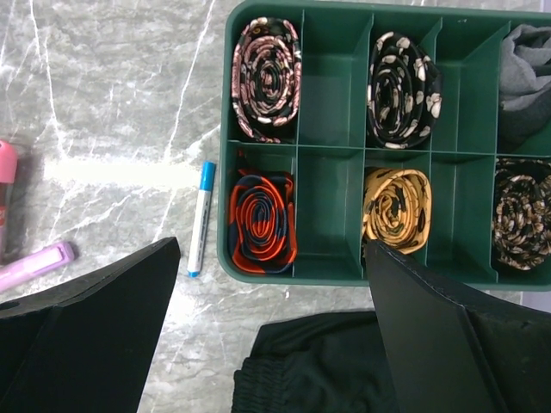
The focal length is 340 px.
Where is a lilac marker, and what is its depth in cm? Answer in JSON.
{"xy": [58, 254], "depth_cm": 35.0}
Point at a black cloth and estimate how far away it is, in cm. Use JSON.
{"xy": [320, 363], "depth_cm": 33.4}
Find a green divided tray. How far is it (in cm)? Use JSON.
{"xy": [322, 224], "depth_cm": 36.2}
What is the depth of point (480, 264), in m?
0.314
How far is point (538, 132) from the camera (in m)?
0.322
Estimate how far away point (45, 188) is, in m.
0.361
